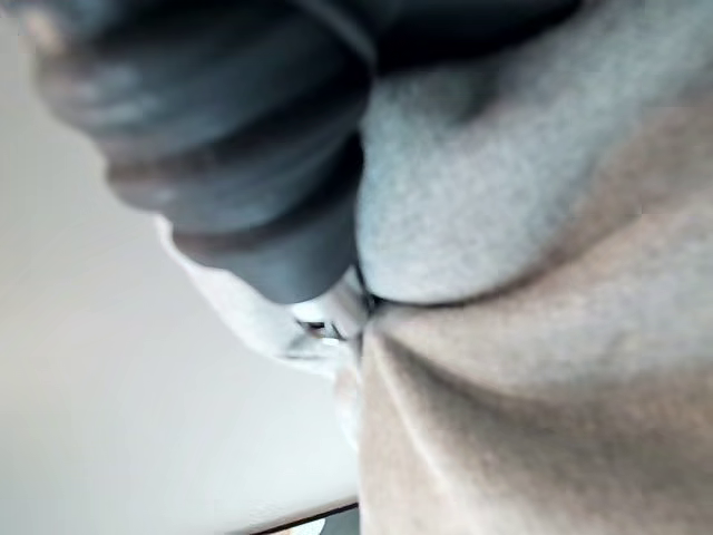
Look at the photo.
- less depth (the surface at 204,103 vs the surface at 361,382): surface at 204,103
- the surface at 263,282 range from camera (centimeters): 7.1
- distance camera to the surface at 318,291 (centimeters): 7.4
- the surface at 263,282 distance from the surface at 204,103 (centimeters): 3.4
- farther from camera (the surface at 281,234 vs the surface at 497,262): surface at 497,262
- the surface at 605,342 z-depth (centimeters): 8.0
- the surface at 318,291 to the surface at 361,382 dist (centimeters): 3.5
